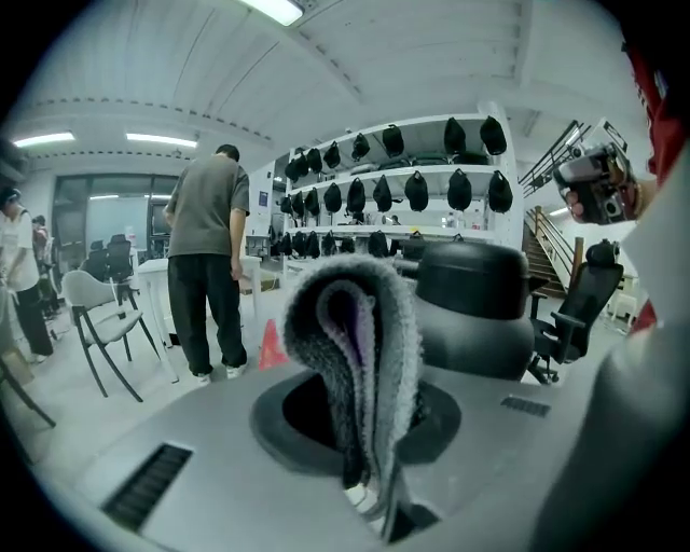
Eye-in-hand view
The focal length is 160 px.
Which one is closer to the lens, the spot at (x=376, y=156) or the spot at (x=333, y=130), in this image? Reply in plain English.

The spot at (x=376, y=156) is closest.

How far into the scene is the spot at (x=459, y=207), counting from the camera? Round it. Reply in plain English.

It's roughly 85 centimeters from the lens.

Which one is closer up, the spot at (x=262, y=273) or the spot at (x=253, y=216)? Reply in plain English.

Going with the spot at (x=262, y=273).

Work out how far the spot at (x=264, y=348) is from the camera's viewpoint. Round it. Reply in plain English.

Looks like 23 centimeters.

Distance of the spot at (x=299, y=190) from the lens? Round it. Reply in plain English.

I'd say 156 centimeters.

